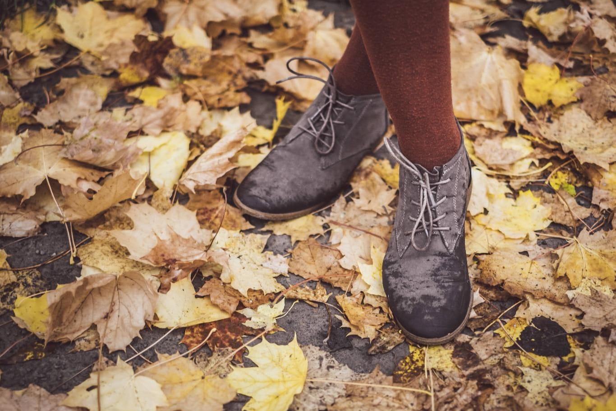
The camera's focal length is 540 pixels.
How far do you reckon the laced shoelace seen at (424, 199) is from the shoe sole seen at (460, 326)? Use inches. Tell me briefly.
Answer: Around 5.5 inches.
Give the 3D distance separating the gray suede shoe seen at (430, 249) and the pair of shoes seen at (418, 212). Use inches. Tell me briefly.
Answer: Estimated: 1.7 inches.
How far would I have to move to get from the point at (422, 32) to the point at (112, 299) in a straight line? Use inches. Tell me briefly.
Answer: Straight line: 16.6 inches.
